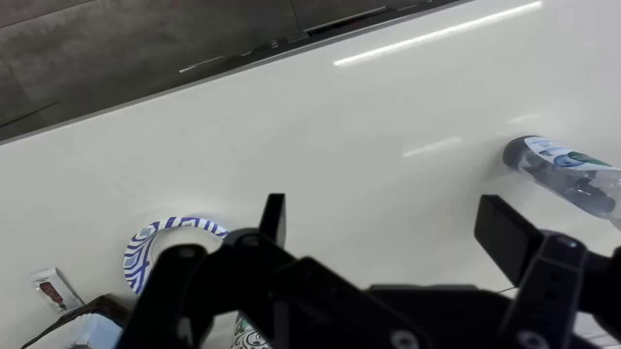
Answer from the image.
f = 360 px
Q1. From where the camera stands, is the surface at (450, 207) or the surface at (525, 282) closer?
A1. the surface at (525, 282)

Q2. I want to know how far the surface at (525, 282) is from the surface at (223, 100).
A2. about 380 mm

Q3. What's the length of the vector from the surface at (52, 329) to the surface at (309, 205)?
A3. about 371 mm

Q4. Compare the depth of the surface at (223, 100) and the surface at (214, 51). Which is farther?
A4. the surface at (214, 51)

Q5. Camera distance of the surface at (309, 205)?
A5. about 486 mm

